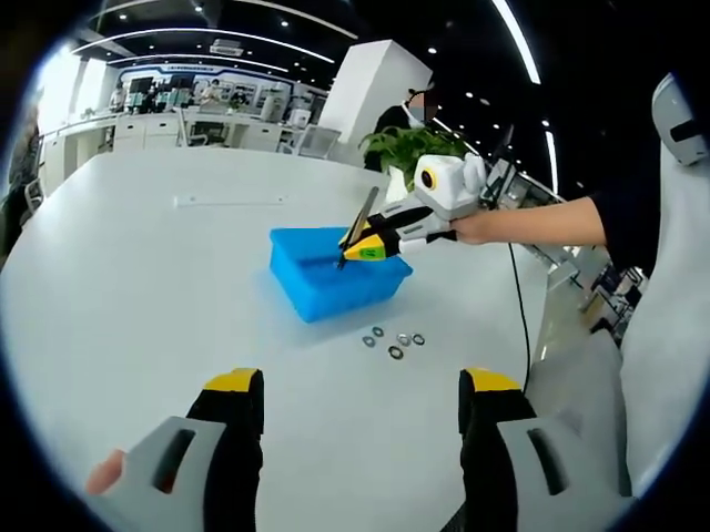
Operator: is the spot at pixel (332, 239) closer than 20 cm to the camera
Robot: No.
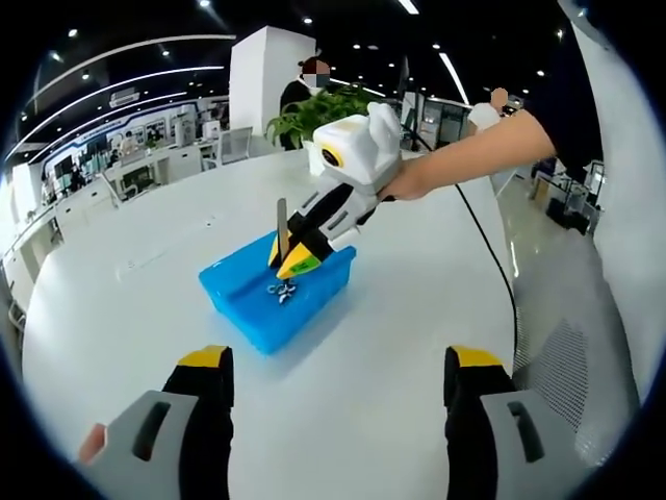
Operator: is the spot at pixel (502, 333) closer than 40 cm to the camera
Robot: Yes.
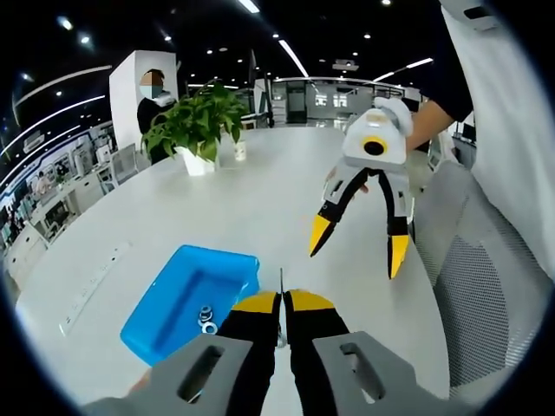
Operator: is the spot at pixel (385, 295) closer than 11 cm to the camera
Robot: No.
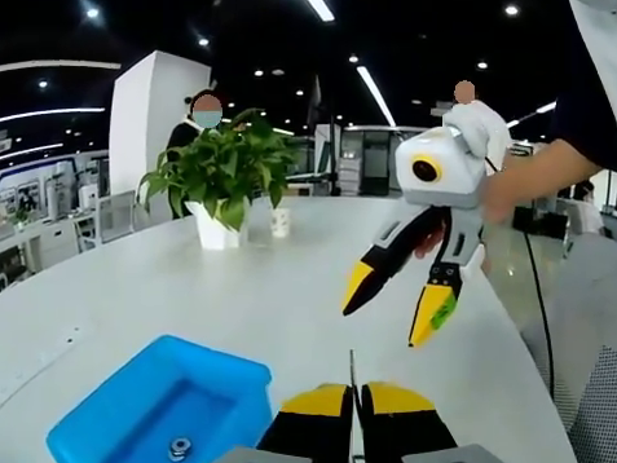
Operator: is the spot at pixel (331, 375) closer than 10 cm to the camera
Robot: No.
